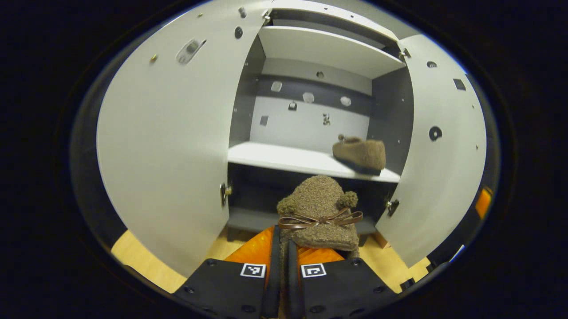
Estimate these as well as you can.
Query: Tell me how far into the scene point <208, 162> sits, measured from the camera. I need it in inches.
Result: I'd estimate 8.8 in.
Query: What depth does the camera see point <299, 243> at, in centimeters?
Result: Approximately 9.4 cm.
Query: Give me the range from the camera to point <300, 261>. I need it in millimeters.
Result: It's roughly 73 mm from the lens.
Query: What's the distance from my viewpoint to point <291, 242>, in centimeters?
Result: Around 9.6 cm.
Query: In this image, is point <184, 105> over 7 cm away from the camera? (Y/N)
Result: Y
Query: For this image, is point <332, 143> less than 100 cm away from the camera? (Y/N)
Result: Y
